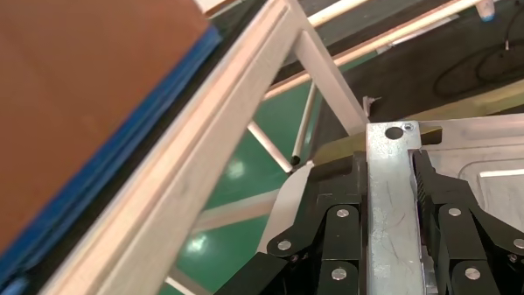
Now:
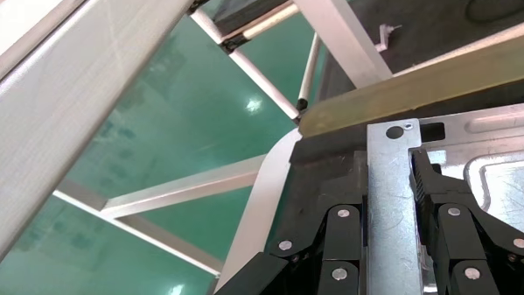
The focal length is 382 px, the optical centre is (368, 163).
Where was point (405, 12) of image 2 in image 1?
[384, 87]
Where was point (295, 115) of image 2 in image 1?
[289, 169]
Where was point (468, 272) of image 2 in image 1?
on the gripper
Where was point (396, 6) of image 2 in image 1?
[377, 81]
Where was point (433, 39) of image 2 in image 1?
[407, 108]
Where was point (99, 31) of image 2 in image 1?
[240, 94]
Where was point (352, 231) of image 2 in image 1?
on the gripper
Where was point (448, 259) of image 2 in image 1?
on the gripper
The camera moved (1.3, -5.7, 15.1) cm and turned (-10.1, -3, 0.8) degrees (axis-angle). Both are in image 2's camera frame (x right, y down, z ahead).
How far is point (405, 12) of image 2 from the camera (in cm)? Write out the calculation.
Match in image 1: (384, 87)
Lens distortion: small
Corrected for the turn = (384, 87) rotated by (10.1, 3, -0.8) degrees = (404, 13)
Parallax in x = 404 - 405 = -1 px, too small to triangulate
Depth ≈ 103.2 cm
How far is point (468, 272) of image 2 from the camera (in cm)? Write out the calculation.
Match in image 1: it moves with the camera, so can't triangulate
Depth ≈ 9.3 cm
